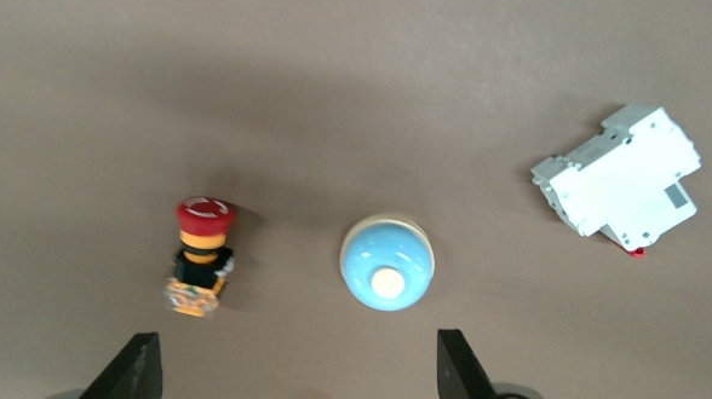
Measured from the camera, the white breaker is 273 millimetres away.
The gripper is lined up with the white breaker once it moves 181 millimetres to the right and 36 millimetres up.
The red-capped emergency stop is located 170 millimetres from the end effector's fingertips.
